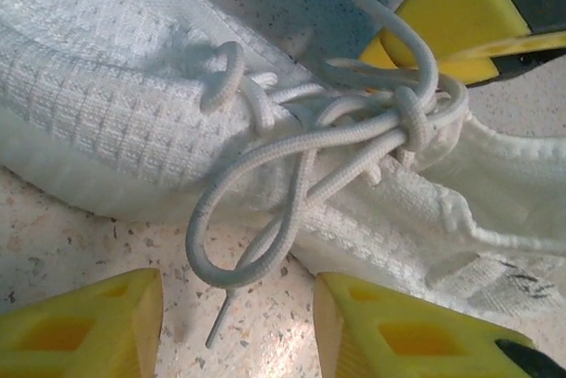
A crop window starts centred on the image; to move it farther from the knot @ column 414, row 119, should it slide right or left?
Left
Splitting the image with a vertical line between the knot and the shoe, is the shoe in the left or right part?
Left
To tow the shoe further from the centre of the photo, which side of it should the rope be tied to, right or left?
Left
